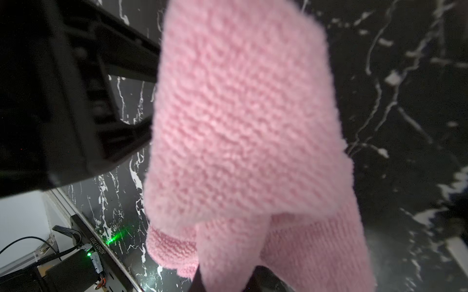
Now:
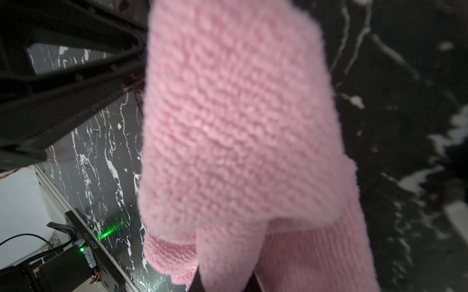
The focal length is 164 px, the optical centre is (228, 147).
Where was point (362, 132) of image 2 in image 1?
[386, 175]
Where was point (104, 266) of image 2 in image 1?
[111, 271]
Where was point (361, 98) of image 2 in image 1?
[387, 150]
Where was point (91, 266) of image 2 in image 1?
[98, 271]
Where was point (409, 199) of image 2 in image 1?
[421, 230]
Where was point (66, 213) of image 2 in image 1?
[71, 217]
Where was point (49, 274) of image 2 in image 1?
[57, 279]
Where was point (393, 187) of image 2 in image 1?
[409, 219]
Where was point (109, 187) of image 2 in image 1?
[129, 196]
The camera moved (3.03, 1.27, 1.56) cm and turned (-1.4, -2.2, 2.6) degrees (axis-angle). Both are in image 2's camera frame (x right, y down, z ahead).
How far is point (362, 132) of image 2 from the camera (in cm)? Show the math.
Same point in image 1: (386, 175)
Lens distortion: small
With the camera's turn undone = (386, 175) rotated by (1.4, 2.2, -2.6) degrees = (399, 164)
Shift in x = 399 - 362 = 37 px
Pixels from centre = 399 - 228 = 171 px
Depth = (focal length × move right - pixels from centre × move ahead) / shift = (164 × 3.03 - 171 × 1.56) / 37 = (496.92 - 266.76) / 37 = 230.16 / 37 = 6.2 cm
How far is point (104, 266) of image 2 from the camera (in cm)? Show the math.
Same point in image 1: (111, 271)
Lens distortion: small, but non-square pixels can throw off triangulation
Depth by eye ≈ 27.4 cm
